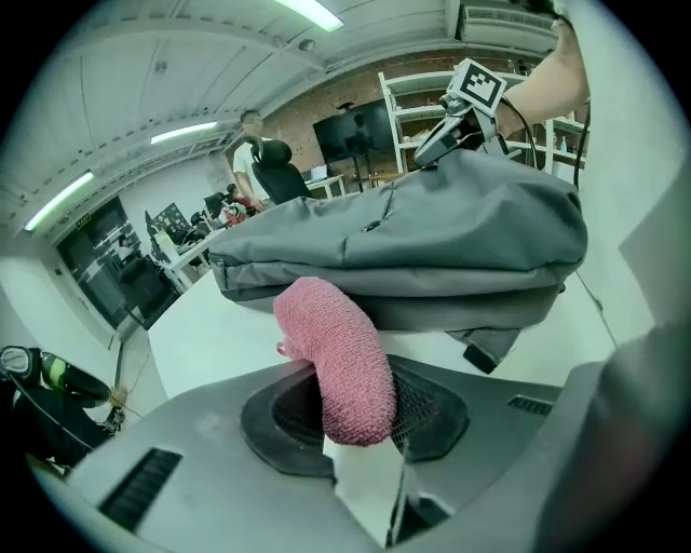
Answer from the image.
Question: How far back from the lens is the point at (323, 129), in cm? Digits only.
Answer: 207.0

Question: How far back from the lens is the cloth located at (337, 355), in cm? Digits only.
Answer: 7.4

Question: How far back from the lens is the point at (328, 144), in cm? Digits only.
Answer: 222.7

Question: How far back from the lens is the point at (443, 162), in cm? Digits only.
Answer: 20.5

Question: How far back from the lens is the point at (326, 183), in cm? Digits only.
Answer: 240.8

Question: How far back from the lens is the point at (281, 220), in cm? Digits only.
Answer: 28.3

